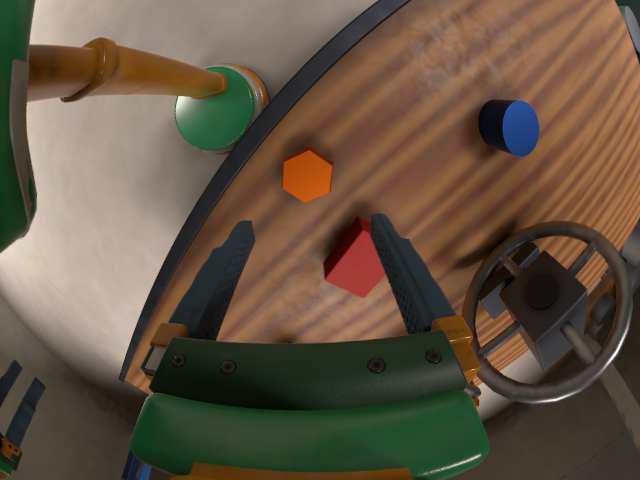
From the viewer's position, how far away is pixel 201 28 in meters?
0.767

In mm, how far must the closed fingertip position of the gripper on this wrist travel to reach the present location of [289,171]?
133

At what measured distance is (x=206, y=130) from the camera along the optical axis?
84.7 cm

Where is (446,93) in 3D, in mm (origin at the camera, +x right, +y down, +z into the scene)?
(166, -192, 254)

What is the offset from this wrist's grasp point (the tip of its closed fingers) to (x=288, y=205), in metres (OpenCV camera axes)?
(-0.037, -0.038, 0.160)

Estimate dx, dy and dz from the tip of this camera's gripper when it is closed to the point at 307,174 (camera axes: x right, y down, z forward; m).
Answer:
(-0.009, -0.067, 0.111)

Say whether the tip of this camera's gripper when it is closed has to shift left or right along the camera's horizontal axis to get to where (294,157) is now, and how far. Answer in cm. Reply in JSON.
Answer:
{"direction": "left", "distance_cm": 2.3}

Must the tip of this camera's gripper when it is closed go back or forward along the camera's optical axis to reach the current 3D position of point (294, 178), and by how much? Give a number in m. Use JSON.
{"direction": "forward", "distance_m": 0.113}

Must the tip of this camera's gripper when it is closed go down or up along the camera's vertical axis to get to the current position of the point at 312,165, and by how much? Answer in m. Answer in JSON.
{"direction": "up", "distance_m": 0.077}

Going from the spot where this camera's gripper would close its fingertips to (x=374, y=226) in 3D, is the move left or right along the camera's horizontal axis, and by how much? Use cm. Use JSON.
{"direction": "right", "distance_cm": 4.0}

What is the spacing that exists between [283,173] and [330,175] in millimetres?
55

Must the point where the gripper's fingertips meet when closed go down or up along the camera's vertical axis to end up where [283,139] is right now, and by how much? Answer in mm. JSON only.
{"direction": "up", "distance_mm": 116}

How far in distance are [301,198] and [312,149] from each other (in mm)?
60

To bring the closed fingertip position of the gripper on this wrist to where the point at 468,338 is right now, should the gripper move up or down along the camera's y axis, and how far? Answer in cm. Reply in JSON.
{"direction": "down", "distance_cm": 4.1}

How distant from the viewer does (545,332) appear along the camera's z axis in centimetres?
19.5

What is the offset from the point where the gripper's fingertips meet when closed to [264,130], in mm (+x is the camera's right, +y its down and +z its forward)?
(-59, -120, 98)

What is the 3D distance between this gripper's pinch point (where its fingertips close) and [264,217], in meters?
0.184

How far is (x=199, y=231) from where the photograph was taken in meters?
0.343

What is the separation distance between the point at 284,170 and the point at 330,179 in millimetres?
55

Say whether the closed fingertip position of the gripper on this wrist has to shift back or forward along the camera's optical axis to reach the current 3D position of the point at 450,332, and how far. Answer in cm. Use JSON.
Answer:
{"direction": "back", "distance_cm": 9.9}
